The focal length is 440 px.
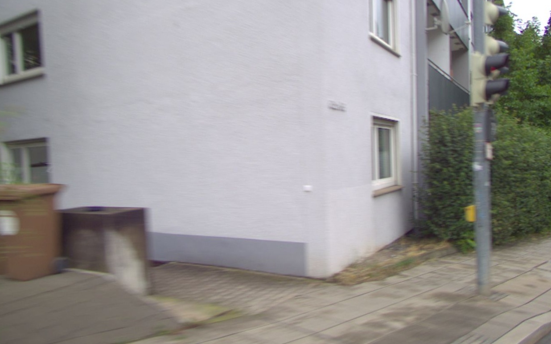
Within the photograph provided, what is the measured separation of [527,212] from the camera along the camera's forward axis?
36.5 ft

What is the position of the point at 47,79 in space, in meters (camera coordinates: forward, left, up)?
(9.48, 5.02, 1.96)

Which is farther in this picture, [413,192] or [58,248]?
[413,192]

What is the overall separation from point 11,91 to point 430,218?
10001 millimetres

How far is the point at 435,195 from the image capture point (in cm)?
916

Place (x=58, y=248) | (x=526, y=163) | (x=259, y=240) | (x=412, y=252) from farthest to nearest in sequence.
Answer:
(x=526, y=163) > (x=412, y=252) > (x=259, y=240) > (x=58, y=248)

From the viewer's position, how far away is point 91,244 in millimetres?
5191

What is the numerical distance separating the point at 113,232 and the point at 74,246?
28.2 inches

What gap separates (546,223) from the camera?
40.8 feet

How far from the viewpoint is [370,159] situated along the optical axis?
7918 mm

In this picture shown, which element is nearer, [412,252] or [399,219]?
[412,252]

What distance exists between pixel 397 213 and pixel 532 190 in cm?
338

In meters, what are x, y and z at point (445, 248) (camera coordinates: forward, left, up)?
(8.44, -3.15, -1.36)

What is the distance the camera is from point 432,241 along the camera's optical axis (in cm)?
909

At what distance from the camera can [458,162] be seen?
8.66 metres

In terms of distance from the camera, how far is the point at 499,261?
795 centimetres

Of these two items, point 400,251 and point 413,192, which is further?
point 413,192

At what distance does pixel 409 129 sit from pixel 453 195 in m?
2.16

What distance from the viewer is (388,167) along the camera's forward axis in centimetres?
997

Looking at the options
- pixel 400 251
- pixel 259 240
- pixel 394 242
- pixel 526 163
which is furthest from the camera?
pixel 526 163

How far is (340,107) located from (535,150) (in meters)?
6.63

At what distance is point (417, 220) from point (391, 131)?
196cm

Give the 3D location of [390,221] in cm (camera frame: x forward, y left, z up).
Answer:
(902, -230, -95)
